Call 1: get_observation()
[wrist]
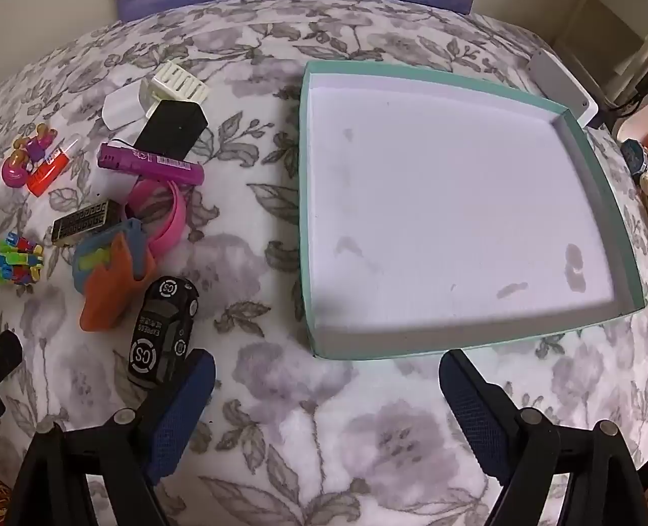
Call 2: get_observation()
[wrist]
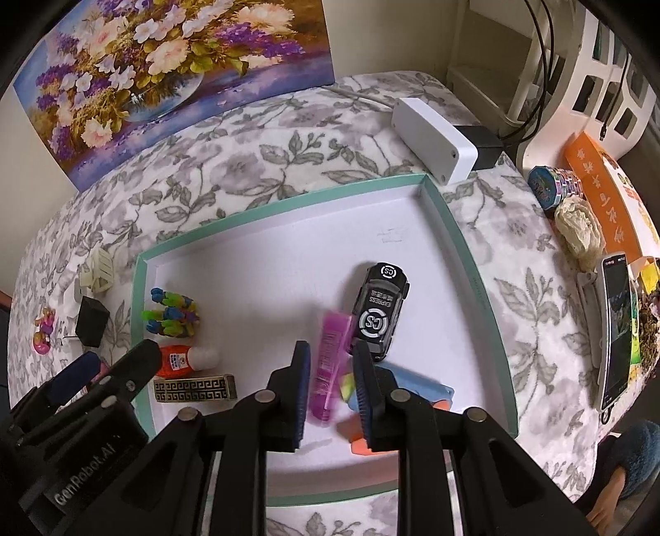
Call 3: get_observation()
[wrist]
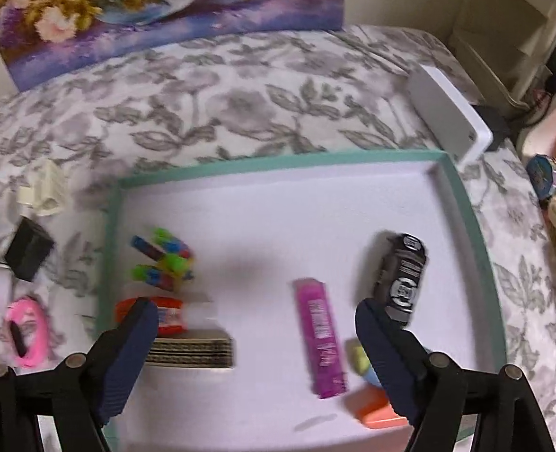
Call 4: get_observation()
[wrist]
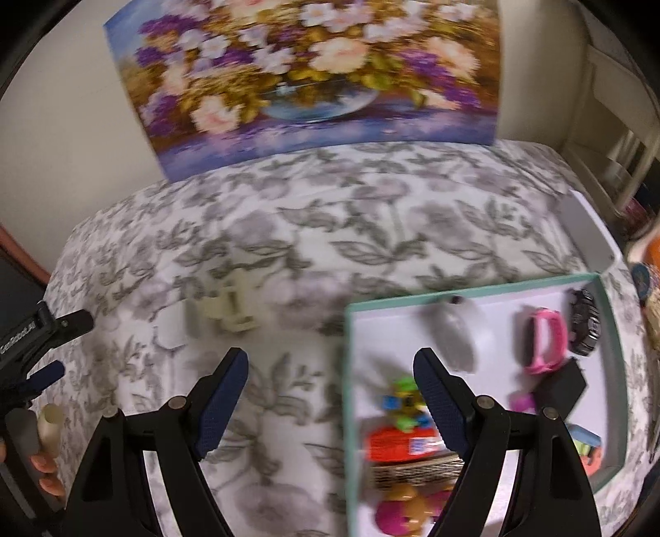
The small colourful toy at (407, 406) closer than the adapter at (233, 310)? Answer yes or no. Yes.
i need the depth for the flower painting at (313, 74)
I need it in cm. 25.5 centimeters.
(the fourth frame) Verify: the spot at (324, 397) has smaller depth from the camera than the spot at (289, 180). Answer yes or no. Yes.
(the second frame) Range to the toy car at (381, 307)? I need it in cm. 16.3 centimeters.
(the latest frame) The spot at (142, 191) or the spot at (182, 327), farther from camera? The spot at (142, 191).
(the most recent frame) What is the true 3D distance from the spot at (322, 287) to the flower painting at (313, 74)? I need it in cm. 28.5 centimeters.
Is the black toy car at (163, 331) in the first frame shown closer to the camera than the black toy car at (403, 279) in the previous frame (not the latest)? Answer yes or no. Yes.
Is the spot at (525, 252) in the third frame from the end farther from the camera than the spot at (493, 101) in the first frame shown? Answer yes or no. No.
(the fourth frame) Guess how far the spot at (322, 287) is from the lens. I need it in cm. 23.4 centimeters.
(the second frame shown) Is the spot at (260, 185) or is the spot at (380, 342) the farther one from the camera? The spot at (260, 185).
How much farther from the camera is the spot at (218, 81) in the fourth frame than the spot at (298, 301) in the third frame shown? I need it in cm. 5.1 centimeters.
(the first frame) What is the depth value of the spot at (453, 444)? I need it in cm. 15.3 centimeters.
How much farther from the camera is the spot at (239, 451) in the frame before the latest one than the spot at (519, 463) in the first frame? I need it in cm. 10.7 centimeters.
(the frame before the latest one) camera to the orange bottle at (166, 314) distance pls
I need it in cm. 17.6 centimeters.
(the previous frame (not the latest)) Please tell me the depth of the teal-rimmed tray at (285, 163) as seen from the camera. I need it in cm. 22.4 centimeters.
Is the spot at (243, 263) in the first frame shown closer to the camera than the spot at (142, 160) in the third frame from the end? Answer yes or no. Yes.
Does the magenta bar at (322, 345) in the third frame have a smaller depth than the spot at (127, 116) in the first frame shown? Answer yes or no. Yes.
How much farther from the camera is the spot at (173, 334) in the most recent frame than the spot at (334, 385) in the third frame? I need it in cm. 4.4 centimeters.
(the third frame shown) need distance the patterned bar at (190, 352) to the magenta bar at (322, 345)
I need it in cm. 8.6 centimeters.
